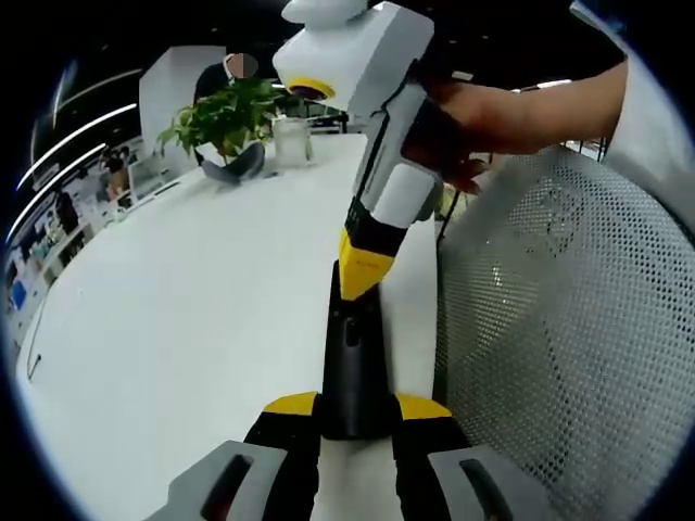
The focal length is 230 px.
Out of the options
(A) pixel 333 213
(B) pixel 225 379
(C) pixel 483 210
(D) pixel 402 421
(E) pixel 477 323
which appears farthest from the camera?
(A) pixel 333 213

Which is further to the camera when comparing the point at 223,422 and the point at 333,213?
the point at 333,213

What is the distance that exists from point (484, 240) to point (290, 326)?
6.79 inches

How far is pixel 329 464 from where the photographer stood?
0.309 ft

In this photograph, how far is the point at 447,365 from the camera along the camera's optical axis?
0.507 ft

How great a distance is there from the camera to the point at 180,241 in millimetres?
277

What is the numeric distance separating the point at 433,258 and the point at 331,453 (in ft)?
0.659

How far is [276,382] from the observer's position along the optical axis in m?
0.132

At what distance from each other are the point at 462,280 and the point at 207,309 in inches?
9.04

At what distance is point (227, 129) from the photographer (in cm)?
42.2

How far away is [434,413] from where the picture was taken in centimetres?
8.2

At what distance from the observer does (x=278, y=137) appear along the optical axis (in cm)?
47.0

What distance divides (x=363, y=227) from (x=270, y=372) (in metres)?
0.110

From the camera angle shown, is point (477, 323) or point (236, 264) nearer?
point (477, 323)

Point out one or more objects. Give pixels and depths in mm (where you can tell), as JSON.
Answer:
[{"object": "black remote control", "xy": [350, 347], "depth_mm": 139}, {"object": "potted plant", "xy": [223, 114], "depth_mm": 384}, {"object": "glass jar", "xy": [291, 141]}, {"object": "white mesh chair", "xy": [543, 326]}, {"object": "white table", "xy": [196, 293], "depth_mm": 192}]

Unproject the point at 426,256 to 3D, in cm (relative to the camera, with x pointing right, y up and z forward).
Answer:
(7.0, 2.4, 23.6)

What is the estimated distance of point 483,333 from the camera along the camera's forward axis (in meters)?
0.140

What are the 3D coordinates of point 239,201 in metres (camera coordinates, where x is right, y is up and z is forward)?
(-0.231, 0.149, 0.379)
